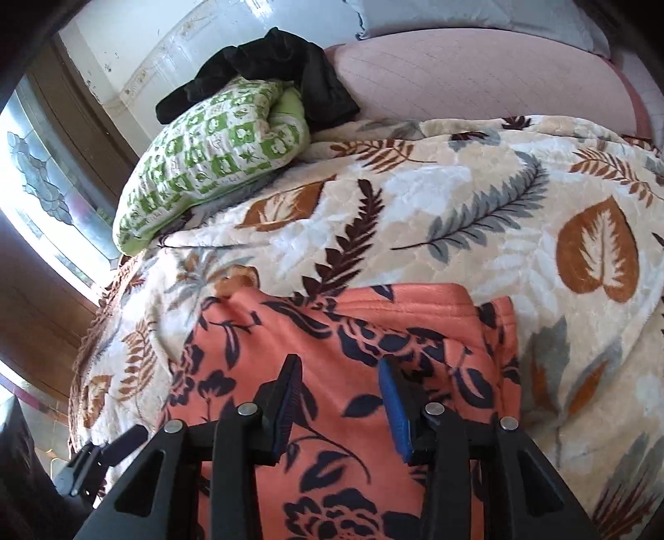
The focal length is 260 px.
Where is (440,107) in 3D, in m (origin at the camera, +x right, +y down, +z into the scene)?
(0.168, -0.299, 0.307)

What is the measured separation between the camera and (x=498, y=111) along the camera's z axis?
0.272 meters

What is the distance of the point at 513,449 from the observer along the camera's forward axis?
0.171ft

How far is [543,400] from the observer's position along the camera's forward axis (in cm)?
12.0

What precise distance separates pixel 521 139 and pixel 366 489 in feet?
1.429

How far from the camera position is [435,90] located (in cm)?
29.0

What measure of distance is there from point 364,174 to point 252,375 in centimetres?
28.1

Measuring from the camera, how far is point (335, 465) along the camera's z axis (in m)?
0.110

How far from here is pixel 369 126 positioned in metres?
0.357

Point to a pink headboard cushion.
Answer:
(477, 79)

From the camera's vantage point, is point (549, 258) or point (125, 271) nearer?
point (549, 258)

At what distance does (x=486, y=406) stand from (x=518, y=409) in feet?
0.101

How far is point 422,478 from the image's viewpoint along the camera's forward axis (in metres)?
0.089

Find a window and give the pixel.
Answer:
[45,182]

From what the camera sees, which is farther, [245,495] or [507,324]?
[507,324]

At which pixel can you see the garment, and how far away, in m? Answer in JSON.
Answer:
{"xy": [353, 332], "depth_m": 0.148}

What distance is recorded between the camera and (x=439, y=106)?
12.03 inches

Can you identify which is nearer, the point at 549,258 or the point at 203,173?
the point at 549,258

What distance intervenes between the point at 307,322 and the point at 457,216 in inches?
7.22

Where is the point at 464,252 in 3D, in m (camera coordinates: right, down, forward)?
(0.116, -0.037, 0.209)
